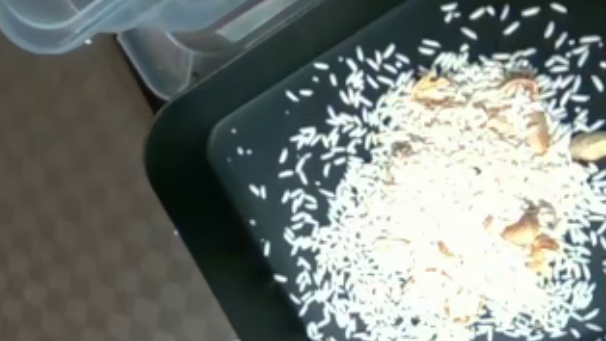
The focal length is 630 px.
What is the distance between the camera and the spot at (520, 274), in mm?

250mm or so.

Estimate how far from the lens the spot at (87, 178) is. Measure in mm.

I'd estimate 298mm.

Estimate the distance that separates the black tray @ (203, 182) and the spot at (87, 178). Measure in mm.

63mm

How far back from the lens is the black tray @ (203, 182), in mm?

I'd say 276mm.

